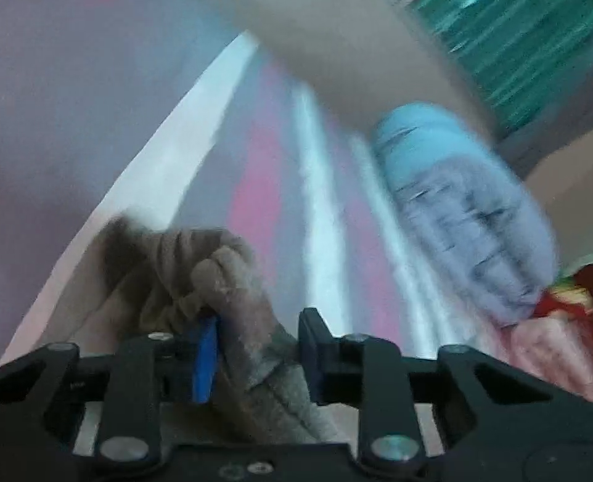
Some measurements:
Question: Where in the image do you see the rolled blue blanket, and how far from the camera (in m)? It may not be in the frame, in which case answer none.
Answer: (457, 209), 0.98 meters

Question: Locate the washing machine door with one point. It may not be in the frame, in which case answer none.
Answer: none

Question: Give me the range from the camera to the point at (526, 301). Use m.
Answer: 1.11 meters

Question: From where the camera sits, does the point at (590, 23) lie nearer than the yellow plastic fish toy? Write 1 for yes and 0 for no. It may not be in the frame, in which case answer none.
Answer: none

